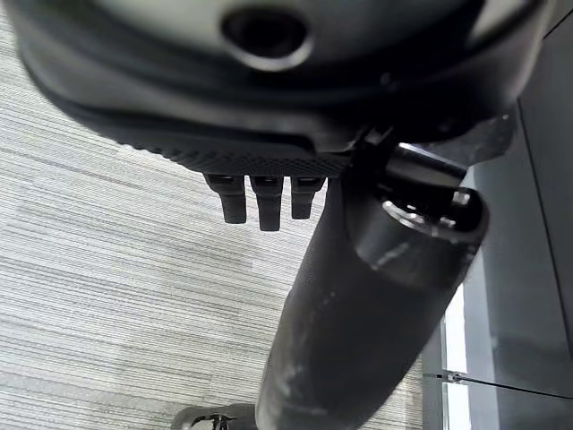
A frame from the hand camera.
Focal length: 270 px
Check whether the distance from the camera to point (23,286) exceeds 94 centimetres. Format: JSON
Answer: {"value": false}
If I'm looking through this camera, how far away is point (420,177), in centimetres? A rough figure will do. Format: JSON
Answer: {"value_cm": 6}
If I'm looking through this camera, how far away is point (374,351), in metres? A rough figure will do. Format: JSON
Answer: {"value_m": 0.06}
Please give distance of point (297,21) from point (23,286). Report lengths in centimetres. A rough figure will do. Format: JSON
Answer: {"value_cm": 67}
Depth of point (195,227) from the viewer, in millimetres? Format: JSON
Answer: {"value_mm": 604}
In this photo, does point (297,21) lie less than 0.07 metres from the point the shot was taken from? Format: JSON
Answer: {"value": true}
